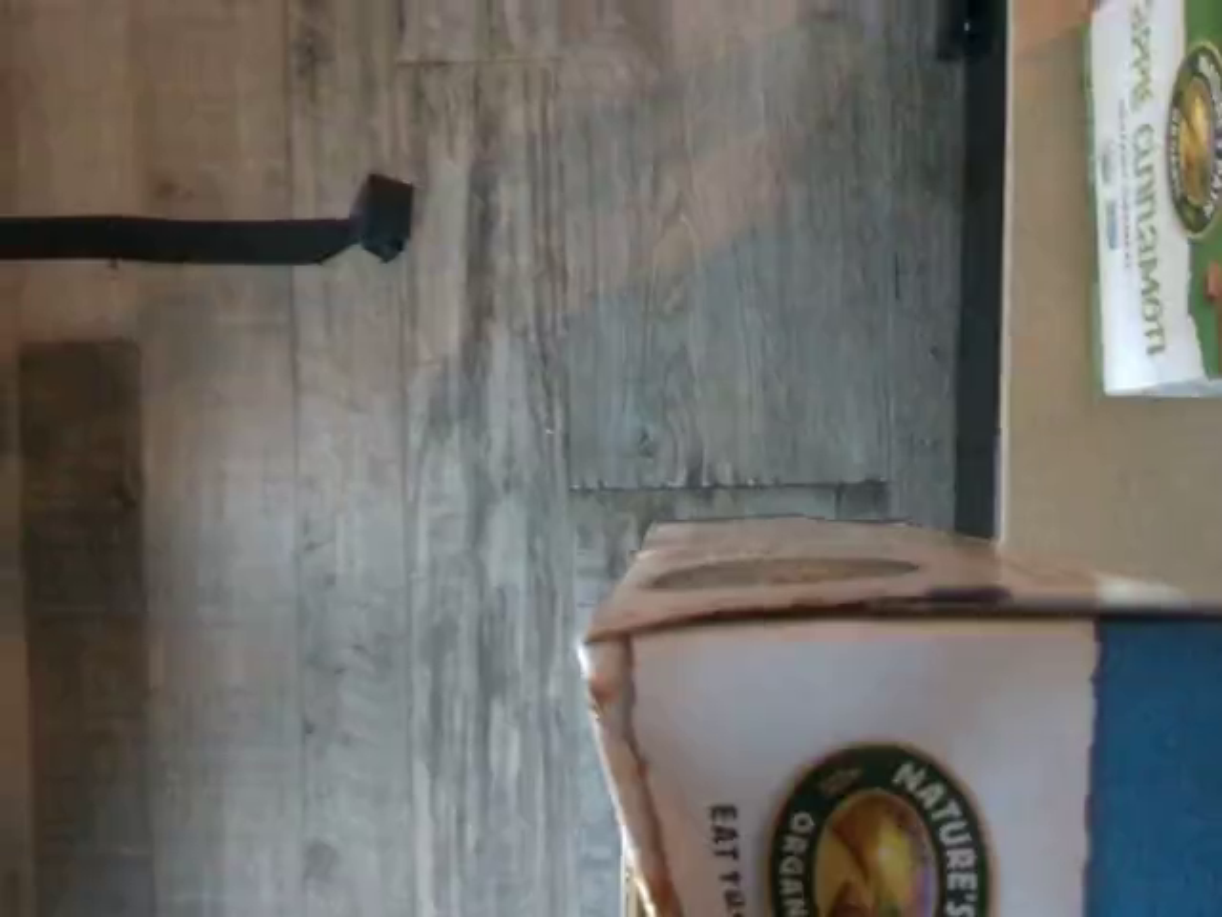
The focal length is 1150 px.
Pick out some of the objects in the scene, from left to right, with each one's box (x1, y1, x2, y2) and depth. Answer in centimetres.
- black metal leg: [0, 174, 414, 266], 48.5 cm
- green and white box: [1088, 0, 1222, 397], 32.8 cm

